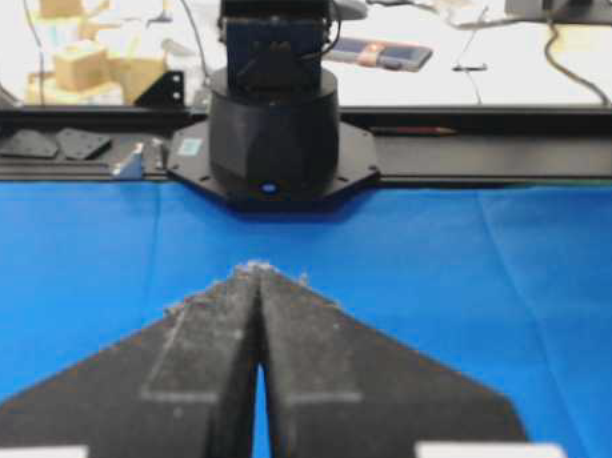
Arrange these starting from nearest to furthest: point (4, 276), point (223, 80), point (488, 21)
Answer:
1. point (4, 276)
2. point (223, 80)
3. point (488, 21)

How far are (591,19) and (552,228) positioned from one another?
33.31 inches

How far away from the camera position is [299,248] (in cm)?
72.7

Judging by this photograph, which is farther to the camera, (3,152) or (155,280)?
(3,152)

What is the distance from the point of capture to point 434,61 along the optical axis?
1300 mm

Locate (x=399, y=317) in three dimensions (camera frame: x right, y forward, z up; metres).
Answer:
(0.069, 0.645, -0.066)

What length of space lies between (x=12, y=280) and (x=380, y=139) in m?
0.44

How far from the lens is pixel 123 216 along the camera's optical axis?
765mm

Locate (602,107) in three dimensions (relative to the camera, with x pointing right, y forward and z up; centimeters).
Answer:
(33.5, 100.4, 13.8)

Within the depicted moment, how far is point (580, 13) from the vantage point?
1528mm

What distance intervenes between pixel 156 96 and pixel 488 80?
49.6 centimetres

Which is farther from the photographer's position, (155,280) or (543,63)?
(543,63)

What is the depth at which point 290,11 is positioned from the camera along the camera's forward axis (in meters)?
0.75

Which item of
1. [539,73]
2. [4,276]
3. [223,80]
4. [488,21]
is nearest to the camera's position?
[4,276]

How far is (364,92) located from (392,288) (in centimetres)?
56.3

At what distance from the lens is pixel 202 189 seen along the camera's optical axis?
78.7 cm

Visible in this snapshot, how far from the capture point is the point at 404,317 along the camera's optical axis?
645 millimetres

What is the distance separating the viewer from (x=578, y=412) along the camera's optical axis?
56.2 centimetres

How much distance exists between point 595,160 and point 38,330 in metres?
0.59

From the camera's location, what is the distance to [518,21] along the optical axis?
4.887 ft

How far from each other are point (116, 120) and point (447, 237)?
0.41 metres

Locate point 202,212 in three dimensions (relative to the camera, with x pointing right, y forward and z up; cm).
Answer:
(-9.3, 77.6, 1.5)
